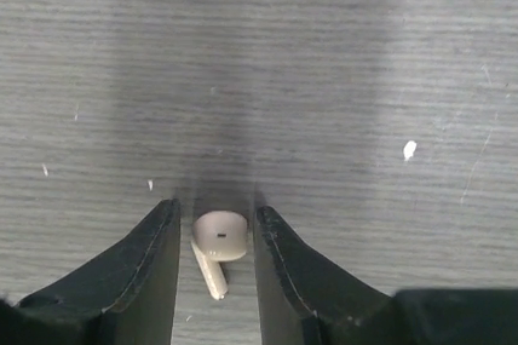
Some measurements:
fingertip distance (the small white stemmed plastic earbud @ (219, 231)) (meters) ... 0.005
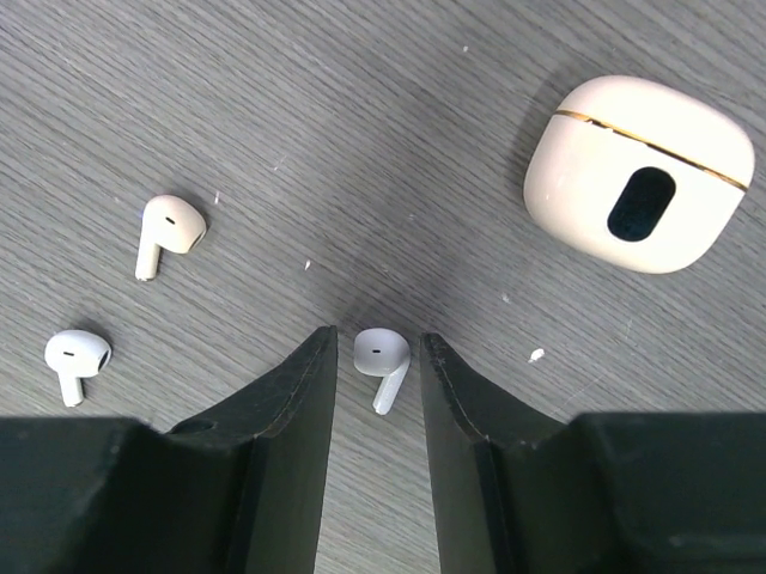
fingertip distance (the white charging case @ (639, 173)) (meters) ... 0.087
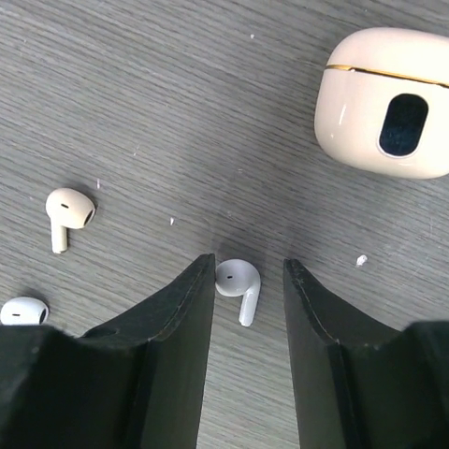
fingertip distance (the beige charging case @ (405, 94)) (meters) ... 0.085
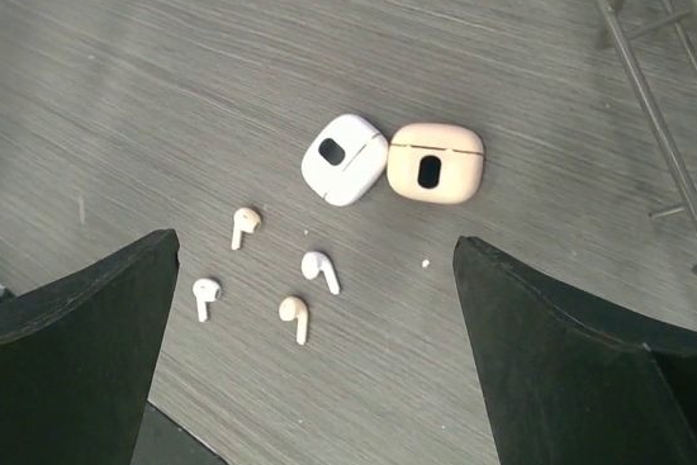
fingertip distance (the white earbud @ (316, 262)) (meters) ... 0.166
